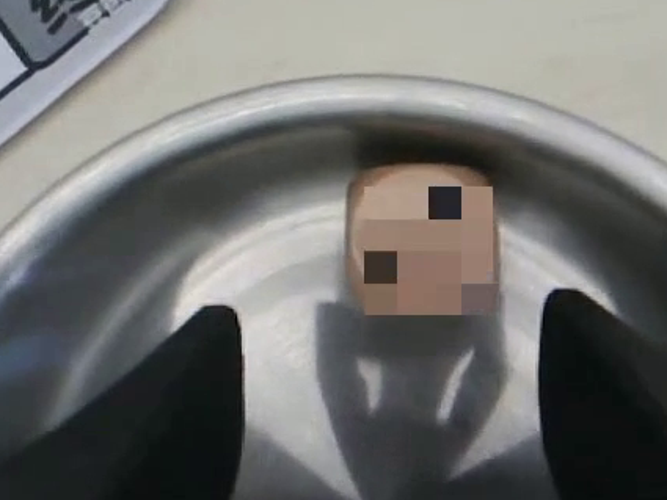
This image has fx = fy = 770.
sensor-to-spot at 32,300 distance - 0.152 metres
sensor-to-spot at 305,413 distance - 0.178 metres
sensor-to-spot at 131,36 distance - 0.188 metres
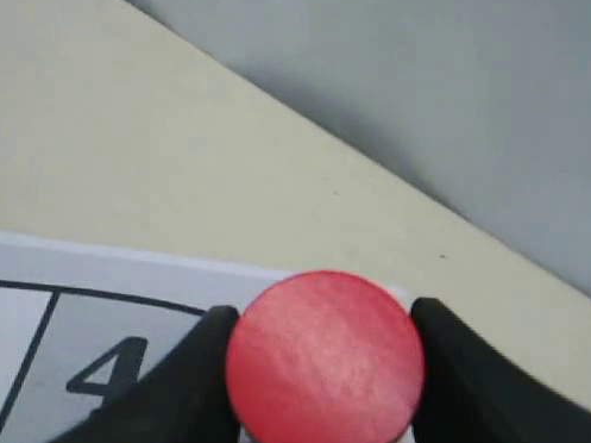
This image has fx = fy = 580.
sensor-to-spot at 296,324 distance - 0.101 metres
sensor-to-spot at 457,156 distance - 0.219 metres
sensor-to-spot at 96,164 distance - 0.221 metres
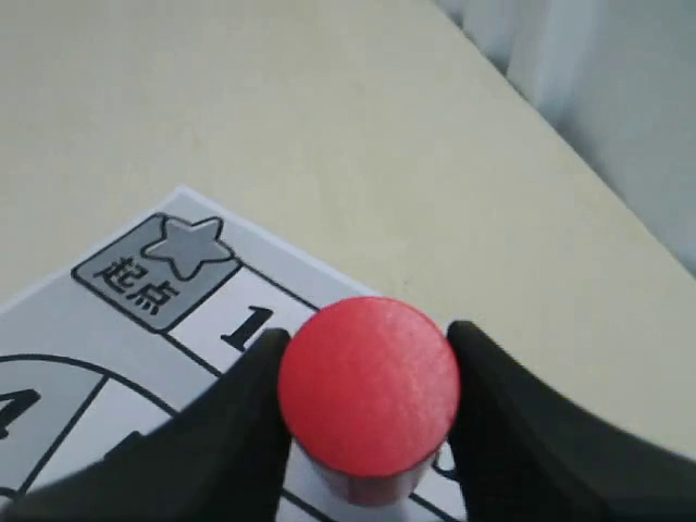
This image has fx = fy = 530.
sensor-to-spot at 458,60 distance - 0.420 metres
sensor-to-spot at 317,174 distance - 0.294 metres
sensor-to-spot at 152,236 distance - 0.246 metres
